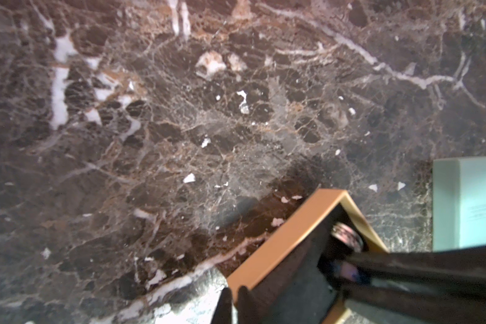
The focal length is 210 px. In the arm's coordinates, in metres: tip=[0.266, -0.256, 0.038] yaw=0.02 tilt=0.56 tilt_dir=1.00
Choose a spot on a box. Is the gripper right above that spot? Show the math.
Box: at (321, 202)
Spot straight below the gripper: (218, 274)
Gap right in the picture ≈ 0.053 m
Gap up in the picture ≈ 0.038 m
Picture right, in the arm's axes = (cos(yaw), sin(yaw)) = (cos(0.02), sin(0.02)) = (1.000, 0.020)
Picture up, in the arm's axes = (-sin(yaw), cos(yaw)) = (-0.020, 1.000)
Move = gap right × picture right + gap up × picture up = 0.053 × (1.000, 0.020) + 0.038 × (-0.020, 1.000) = (0.052, 0.039) m
Goal = tip + move = (0.266, -0.256) + (0.052, 0.039) = (0.318, -0.217) m
Distance to move = √(0.052² + 0.039²) = 0.065 m
Lined up (within 0.02 m)? 0.065 ≥ 0.02, so no
